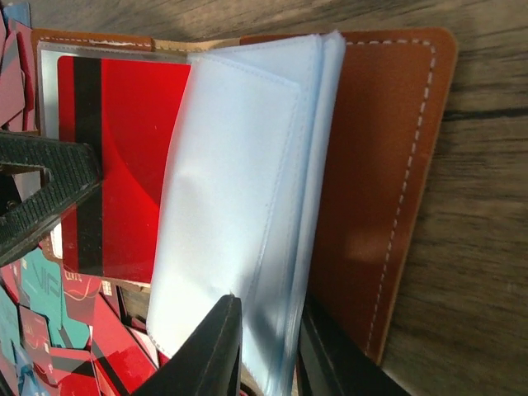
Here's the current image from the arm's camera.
[request] To put the brown card holder at x=397, y=74 dead centre, is aiming the camera a bit more to the left the correct fix?
1. no
2. yes
[reply] 1
[request] To blur out the part of the brown card holder at x=397, y=74 for privacy, which half of the image should I blur, left or right?
1. right
2. left
[reply] 1
[request] Suppose the red credit card at x=118, y=105 gets nudged to the left in the picture; would it end up more centred?
1. yes
2. no
[reply] 2
